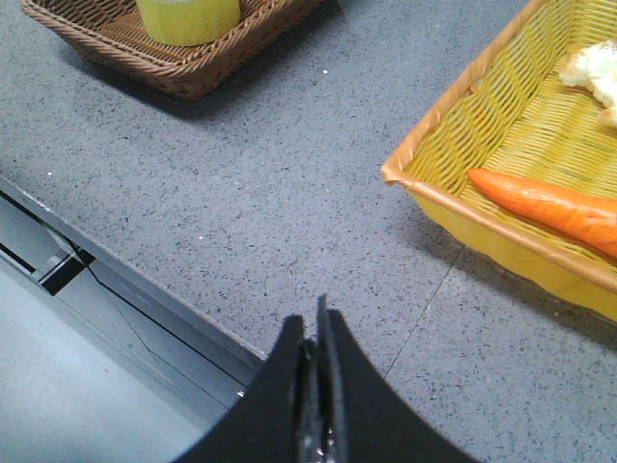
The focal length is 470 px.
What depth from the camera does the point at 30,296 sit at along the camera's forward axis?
51.78 inches

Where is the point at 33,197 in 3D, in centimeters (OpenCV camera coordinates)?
(-23.4, -2.0, 41.2)

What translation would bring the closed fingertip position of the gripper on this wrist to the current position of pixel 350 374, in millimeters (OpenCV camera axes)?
(5, -5, -33)

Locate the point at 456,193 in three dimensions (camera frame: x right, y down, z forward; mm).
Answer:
(118, -21, 372)

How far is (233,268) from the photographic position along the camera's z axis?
0.362 metres

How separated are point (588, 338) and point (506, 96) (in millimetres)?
218

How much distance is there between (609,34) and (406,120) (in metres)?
0.231

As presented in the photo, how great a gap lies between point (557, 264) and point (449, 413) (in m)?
0.110

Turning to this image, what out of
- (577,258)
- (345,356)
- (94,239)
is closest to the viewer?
(345,356)

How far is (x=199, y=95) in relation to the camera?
0.472m

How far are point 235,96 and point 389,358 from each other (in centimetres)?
30.6

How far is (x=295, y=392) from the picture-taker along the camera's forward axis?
8.0 centimetres

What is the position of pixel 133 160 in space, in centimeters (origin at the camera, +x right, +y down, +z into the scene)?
(-15.7, -5.5, 43.6)

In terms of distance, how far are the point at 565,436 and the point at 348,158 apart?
0.859 feet

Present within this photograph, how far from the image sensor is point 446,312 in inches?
13.19

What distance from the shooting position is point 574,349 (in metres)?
0.316

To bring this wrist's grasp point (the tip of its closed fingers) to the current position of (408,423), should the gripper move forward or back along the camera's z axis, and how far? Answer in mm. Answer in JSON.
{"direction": "back", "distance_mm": 48}

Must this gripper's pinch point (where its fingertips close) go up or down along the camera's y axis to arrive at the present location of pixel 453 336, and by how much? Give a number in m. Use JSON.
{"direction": "down", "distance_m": 0.047}

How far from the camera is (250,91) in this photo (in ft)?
1.618

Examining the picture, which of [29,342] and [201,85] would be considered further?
[29,342]

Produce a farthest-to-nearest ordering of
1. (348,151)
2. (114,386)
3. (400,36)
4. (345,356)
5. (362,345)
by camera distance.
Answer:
(114,386) → (400,36) → (348,151) → (362,345) → (345,356)

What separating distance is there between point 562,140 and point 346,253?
8.84 inches

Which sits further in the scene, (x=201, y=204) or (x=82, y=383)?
(x=82, y=383)

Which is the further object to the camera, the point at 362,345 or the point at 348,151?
the point at 348,151

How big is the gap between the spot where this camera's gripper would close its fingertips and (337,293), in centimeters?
23.2

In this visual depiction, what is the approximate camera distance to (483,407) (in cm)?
29.5

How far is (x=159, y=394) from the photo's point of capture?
3.731 ft
